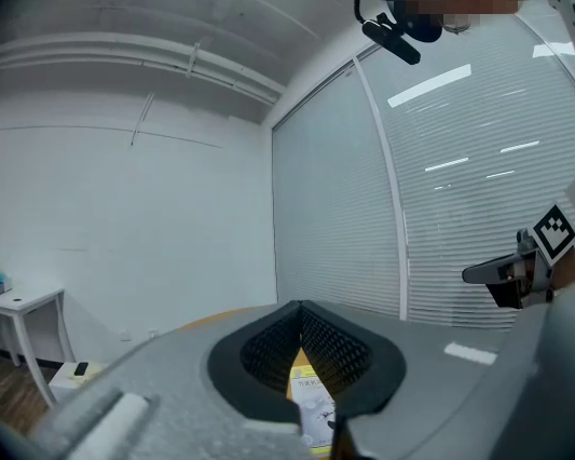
From the camera, how far is the point at x=433, y=199? (Unit: feet) Don't use digits. -> Two feet.
checking depth order, the point at x=299, y=284 or the point at x=262, y=91 nearer the camera? -> The point at x=299, y=284.
How far into the scene is the point at x=340, y=73, counting from the camera? (Unit: feet) Don't use digits. -> Three feet.
Quick one: depth of the point at x=189, y=268? (Unit: feet) Don't use digits. -> Four feet.
I'm trying to tell which is farther from the camera, the point at x=388, y=120 or the point at x=213, y=272. -> The point at x=213, y=272.
Say how far the point at x=189, y=268 is from the point at x=433, y=199. (Unit: feet) Don't use digits. -> Six feet.
